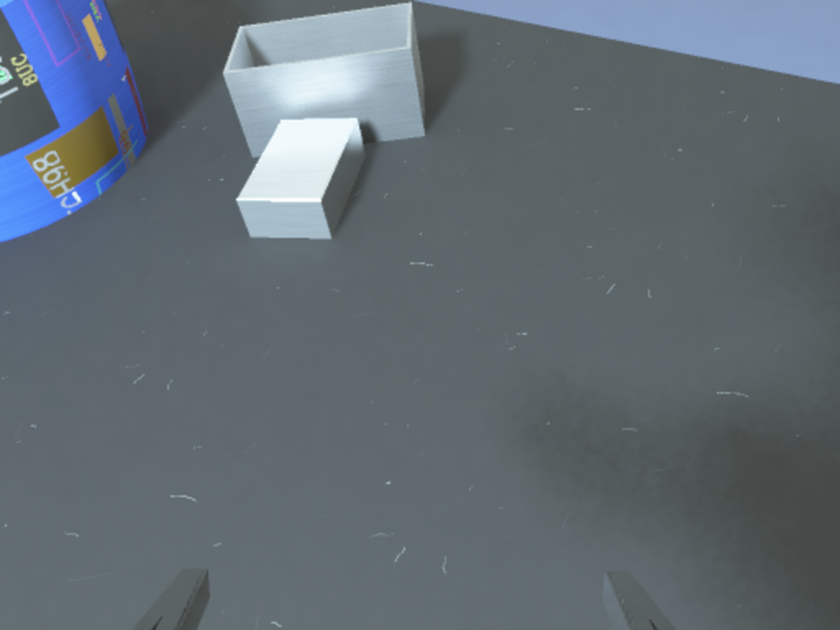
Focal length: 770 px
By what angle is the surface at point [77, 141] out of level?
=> About 85°
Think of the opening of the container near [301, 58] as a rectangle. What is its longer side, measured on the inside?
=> About 10.6 cm
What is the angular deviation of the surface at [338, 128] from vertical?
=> About 90°
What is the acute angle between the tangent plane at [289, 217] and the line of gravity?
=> About 0°
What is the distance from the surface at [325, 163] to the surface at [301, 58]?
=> About 11.9 cm
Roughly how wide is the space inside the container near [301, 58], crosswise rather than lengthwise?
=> About 5.6 cm
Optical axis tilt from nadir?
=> About 45°
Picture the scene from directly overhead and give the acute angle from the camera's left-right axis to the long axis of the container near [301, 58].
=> About 0°
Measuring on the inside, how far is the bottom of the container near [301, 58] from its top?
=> About 5.6 cm
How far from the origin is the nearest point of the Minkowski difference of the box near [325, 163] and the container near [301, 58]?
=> About 0.5 cm
